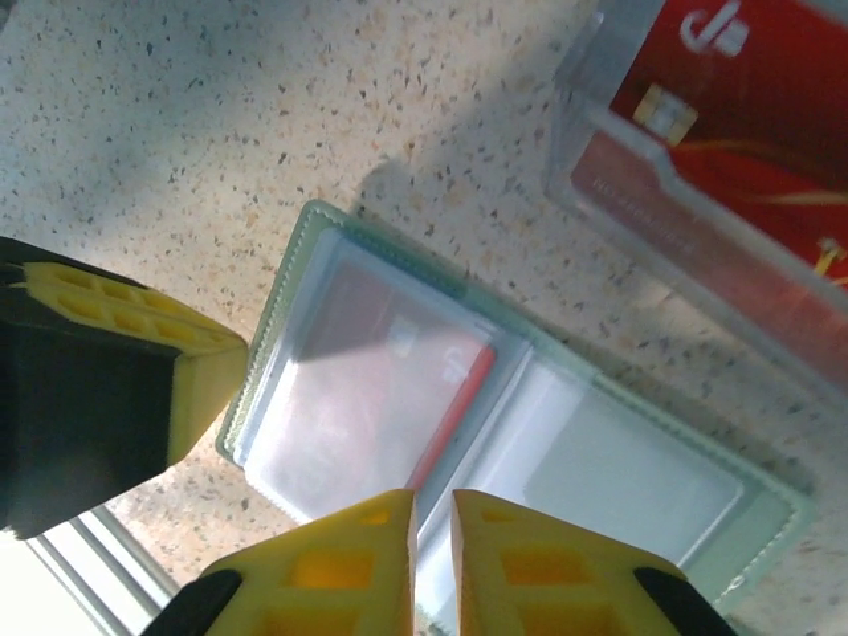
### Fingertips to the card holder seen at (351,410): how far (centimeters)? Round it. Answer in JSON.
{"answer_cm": 7}

